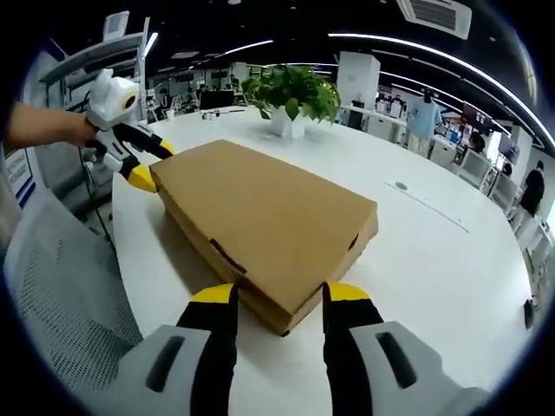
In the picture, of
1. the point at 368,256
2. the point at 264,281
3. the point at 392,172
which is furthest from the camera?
the point at 392,172

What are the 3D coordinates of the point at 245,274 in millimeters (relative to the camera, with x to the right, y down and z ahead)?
(-20, 43, 106)

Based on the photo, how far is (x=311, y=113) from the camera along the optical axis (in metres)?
0.580

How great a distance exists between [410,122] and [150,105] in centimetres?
647.3

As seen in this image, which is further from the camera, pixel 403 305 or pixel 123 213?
pixel 123 213

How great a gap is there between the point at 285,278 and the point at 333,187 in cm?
11.8

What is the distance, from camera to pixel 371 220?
0.535 feet

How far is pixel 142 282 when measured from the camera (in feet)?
0.570

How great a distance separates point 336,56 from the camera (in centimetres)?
428.3

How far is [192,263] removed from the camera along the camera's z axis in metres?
0.211

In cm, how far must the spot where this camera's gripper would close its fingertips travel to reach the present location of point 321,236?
3.9

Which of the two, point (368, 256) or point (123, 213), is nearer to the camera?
point (368, 256)

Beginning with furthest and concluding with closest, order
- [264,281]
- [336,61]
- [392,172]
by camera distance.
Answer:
[336,61] > [392,172] > [264,281]

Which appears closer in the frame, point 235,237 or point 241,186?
point 235,237

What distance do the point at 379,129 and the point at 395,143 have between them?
1.840ft

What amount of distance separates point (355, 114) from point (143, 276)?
520.8cm

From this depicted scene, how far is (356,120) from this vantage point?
4.220 metres

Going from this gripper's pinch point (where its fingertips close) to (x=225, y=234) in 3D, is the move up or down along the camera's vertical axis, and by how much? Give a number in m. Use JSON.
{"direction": "up", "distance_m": 0.033}

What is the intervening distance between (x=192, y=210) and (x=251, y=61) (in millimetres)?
7454

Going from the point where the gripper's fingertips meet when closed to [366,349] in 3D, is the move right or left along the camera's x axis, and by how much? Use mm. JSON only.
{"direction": "right", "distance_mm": 19}

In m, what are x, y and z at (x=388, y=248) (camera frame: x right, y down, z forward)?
(0.175, 0.069, 0.247)

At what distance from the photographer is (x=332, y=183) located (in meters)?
0.194

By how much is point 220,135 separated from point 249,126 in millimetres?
188

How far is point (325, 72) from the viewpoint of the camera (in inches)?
190.30

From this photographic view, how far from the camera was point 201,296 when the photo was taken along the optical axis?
0.087 meters

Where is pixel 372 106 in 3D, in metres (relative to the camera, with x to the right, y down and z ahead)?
(2.908, -3.067, 4.525)

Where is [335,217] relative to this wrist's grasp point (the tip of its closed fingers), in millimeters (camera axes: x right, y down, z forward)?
(37, -44, 23)
